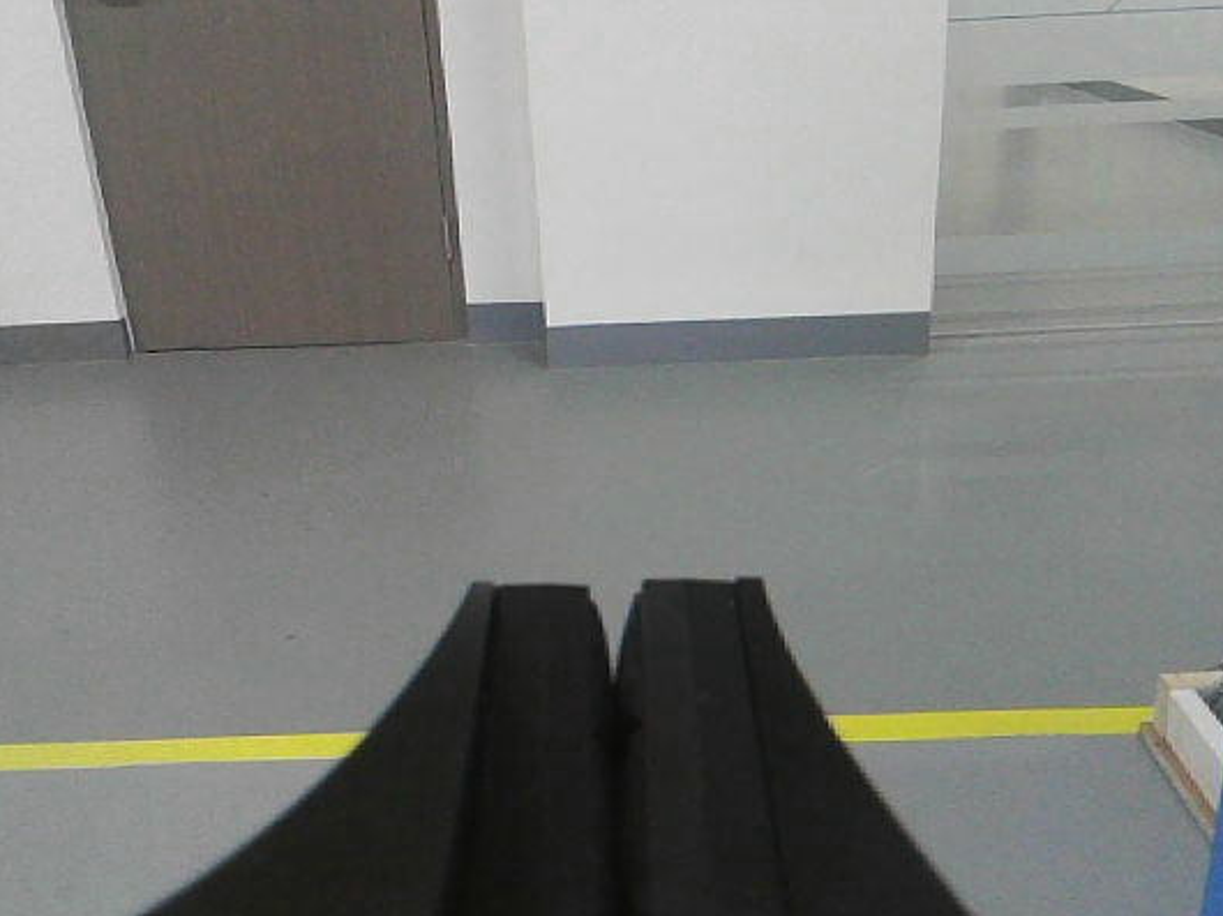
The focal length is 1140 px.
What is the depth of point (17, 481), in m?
2.41
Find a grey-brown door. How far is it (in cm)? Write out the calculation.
Position in the image: (250, 100)
Endpoints: (87, 119), (442, 82)
Size in the image = sqrt((442 - 87)^2 + (119 - 82)^2) = 357 px
Real size: about 91.5 cm
Distance from the camera = focal length * real size / size in the image = 1140 * 91.5 / 357 = 292.2 cm
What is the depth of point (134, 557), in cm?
207.1
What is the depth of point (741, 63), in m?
2.64
